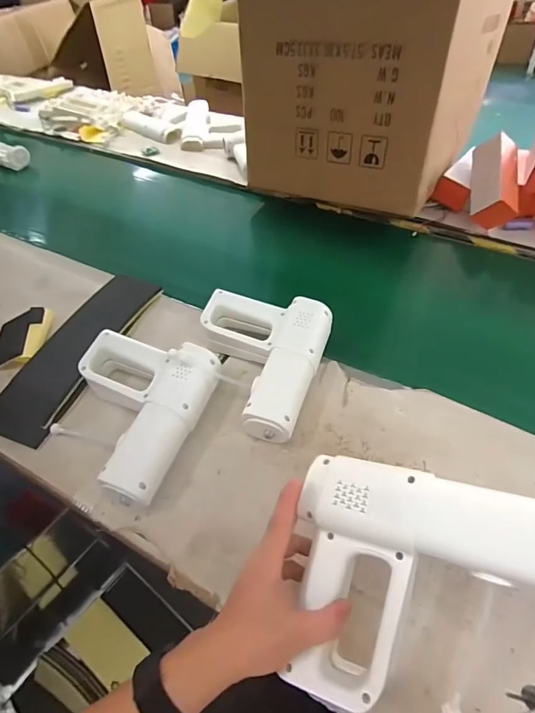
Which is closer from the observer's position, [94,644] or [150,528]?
[150,528]

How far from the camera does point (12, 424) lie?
607 mm

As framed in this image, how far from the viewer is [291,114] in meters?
0.778

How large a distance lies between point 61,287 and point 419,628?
2.640 ft

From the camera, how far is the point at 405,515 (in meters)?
0.335

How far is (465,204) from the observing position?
33.26 inches

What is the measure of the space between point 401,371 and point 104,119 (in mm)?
1169

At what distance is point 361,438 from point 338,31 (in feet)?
2.103

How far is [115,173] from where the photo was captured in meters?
1.678

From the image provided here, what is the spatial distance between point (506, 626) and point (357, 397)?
0.285m

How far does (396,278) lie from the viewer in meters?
0.996

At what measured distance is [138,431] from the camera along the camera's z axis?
0.503 metres

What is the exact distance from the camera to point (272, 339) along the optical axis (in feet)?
1.928

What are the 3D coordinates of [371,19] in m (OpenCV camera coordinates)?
(0.159, -0.518, 0.638)

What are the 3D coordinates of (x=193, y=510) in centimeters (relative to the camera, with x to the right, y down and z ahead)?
(-8.6, 17.8, 48.2)

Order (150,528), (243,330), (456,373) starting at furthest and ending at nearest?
(456,373)
(243,330)
(150,528)

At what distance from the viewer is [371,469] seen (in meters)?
0.364

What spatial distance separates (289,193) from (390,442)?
57.8cm

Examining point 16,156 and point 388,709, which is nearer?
point 388,709

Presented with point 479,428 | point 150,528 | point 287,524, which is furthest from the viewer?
point 479,428

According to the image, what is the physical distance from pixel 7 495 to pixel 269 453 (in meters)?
0.737

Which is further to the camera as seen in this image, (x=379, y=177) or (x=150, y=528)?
(x=379, y=177)

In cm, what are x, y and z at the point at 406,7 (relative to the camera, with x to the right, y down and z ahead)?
(20.4, -51.4, 61.3)
